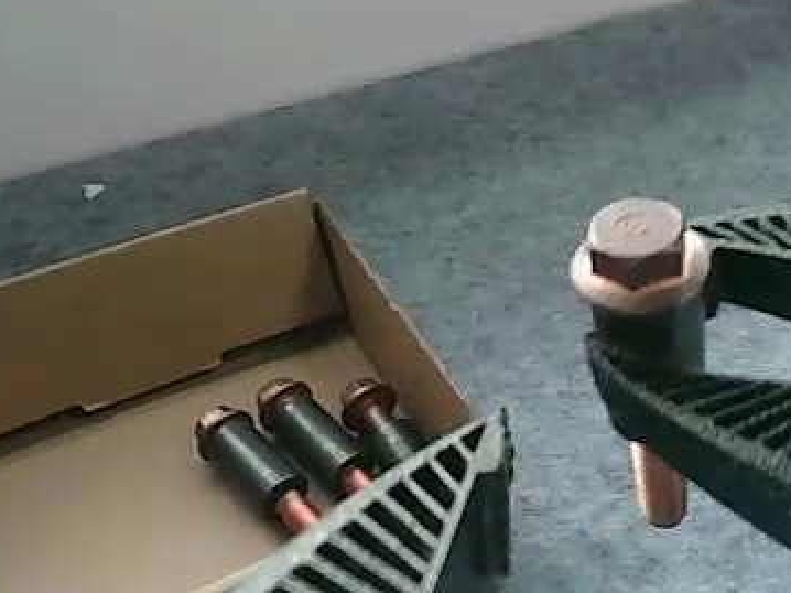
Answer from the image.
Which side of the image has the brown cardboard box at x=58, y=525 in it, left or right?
left
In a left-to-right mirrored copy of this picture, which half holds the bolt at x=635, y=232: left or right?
left
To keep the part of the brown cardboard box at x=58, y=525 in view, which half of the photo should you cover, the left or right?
right
